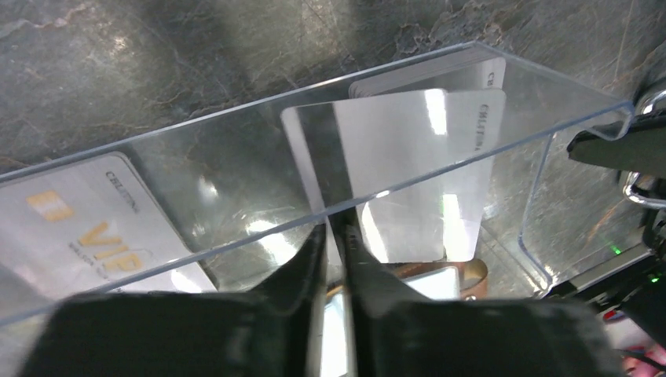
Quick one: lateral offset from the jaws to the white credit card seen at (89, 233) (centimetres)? left: 9.1 centimetres
